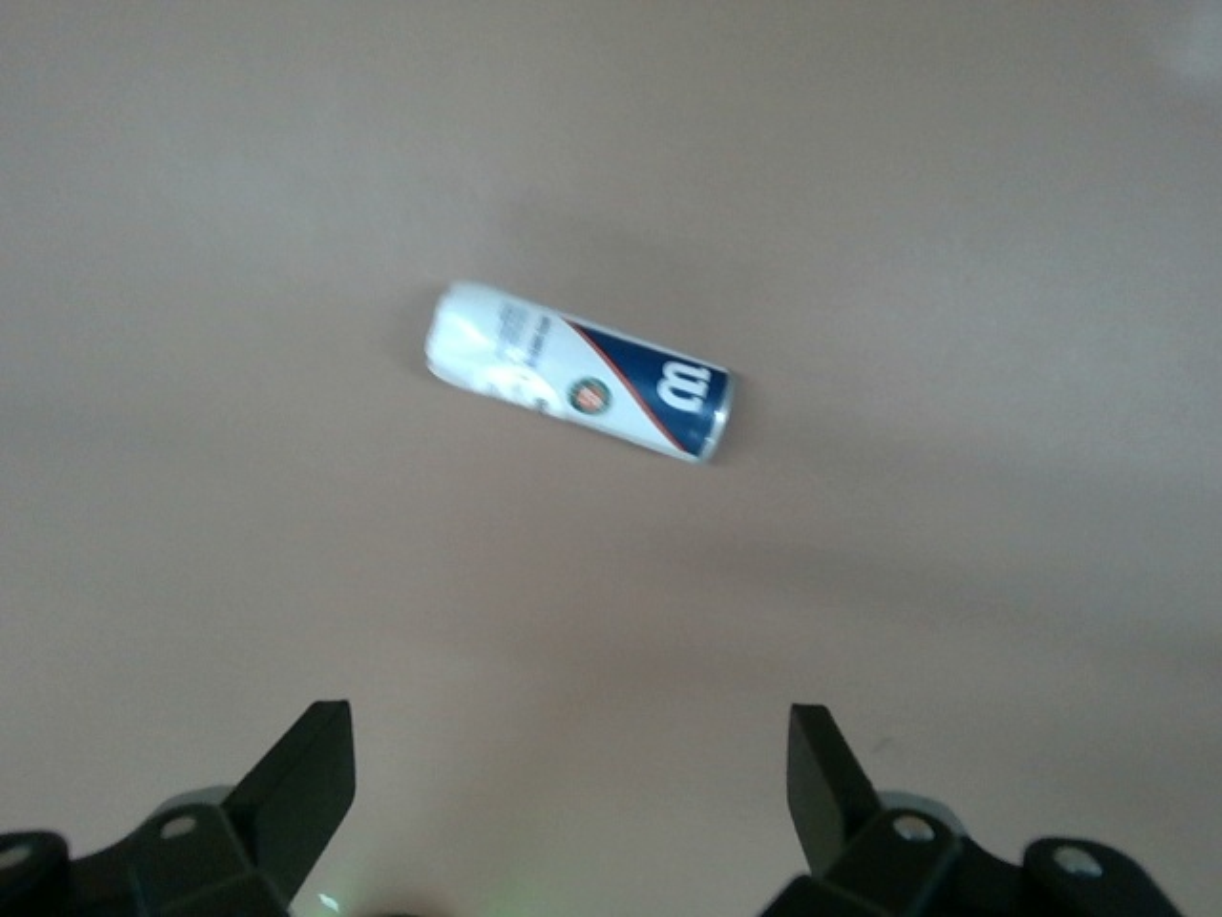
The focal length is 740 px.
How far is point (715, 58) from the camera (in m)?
0.542
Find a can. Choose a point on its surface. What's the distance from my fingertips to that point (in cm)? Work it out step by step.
Where the fingertips would meet: at (570, 747), depth ≈ 16.4 cm
Can: at (499, 344), depth ≈ 50.7 cm
Ahead = object depth - fingertip depth = 50.7 - 16.4 = 34.3 cm
Right of the fingertips ≈ -7.0 cm
Down from the fingertips ≈ -14.6 cm
Straight-line distance = √(ahead² + right² + down²) = √(34.3² + (-7.0)² + (-14.6)²) = 37.9 cm
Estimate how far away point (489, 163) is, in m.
0.552
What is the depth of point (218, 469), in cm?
59.0
